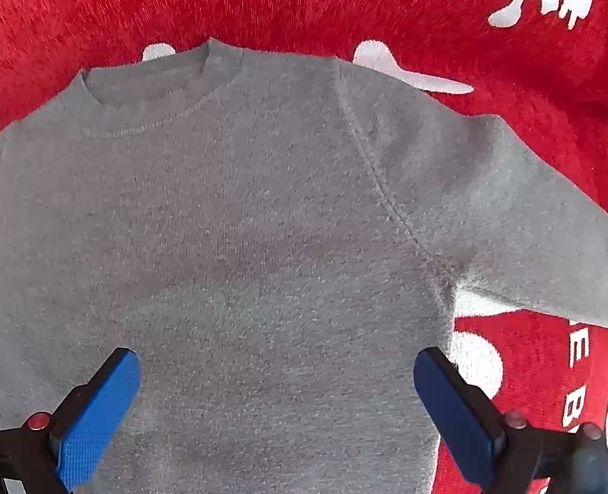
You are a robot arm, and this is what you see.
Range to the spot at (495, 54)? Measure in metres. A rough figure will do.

Close to 0.23 metres.

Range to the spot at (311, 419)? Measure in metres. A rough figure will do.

Close to 0.17 metres.

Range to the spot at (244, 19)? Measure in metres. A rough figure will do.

Close to 0.21 metres.

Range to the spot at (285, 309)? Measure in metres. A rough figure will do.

Close to 0.18 metres.

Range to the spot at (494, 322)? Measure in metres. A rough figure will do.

Close to 0.19 metres.

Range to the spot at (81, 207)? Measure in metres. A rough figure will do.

Close to 0.20 metres.

